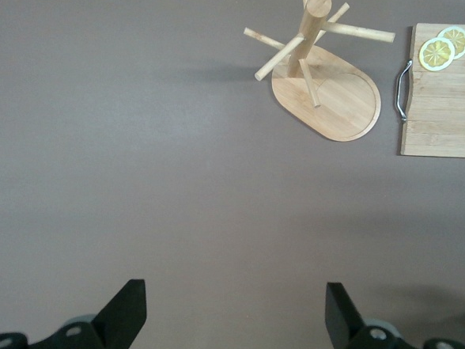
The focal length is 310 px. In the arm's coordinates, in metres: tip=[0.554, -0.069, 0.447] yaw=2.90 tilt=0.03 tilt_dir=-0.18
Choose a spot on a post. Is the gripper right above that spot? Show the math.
Post: at (319, 5)
Spot straight below the gripper: (257, 194)
Error right in the picture ≈ 0.072 m
Error up in the picture ≈ 0.221 m
Picture right, in the arm's axes = (cos(yaw), sin(yaw)) = (cos(2.90), sin(2.90)) = (-0.971, 0.239)
Picture up, in the arm's axes = (-sin(yaw), cos(yaw)) = (-0.239, -0.971)
Move = error right × picture right + error up × picture up = 0.072 × (-0.971, 0.239) + 0.221 × (-0.239, -0.971) = (-0.123, -0.197) m
New position = tip + move = (0.554, -0.069) + (-0.123, -0.197) = (0.431, -0.266) m
Distance to move = √((-0.123)² + (-0.197)²) = 0.232 m
Lined up (within 0.02 m)? 0.232 ≥ 0.02, so no
